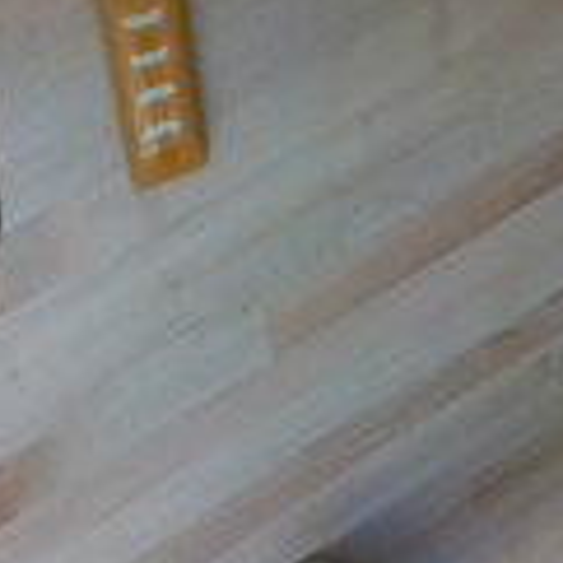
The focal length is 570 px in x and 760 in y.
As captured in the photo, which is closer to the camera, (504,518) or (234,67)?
(234,67)

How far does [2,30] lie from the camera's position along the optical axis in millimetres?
330

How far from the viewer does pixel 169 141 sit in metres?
0.357

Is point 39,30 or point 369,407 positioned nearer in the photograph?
point 39,30

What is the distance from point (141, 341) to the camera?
0.406 meters

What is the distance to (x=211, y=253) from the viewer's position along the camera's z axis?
400 millimetres

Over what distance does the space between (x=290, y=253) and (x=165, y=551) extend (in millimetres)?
205

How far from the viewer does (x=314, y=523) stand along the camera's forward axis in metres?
0.487

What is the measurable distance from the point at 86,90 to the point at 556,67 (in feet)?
1.068

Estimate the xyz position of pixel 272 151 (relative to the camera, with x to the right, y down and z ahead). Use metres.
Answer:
(-0.006, -0.067, 0.390)

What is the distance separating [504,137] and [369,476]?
0.231 meters

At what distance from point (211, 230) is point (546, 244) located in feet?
0.884

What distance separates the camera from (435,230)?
0.435 metres

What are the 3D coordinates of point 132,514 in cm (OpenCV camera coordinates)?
(-11.3, 13.3, 44.2)

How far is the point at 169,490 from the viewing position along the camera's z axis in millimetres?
445

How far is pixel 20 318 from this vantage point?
0.381 m

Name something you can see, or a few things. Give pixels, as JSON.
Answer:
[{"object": "flat orange bar", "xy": [155, 81]}]
